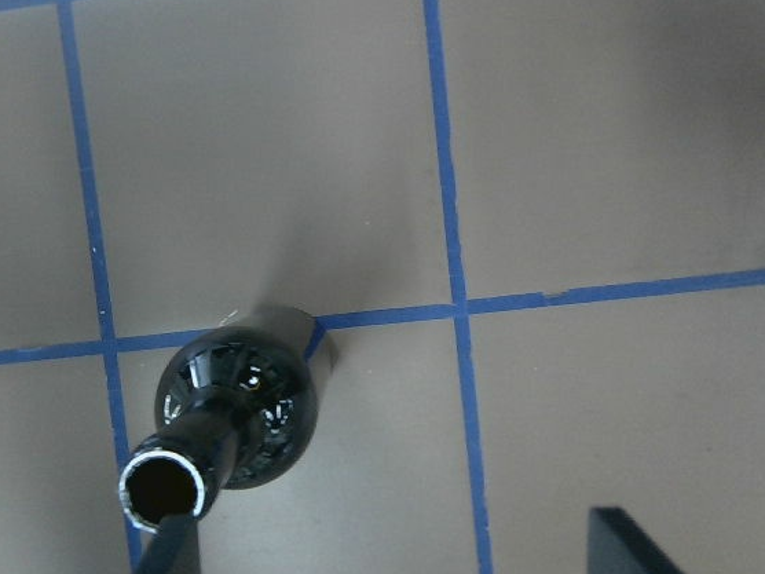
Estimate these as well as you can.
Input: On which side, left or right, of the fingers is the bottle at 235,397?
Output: left
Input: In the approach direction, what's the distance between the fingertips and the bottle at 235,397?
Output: It's 0.091 m.
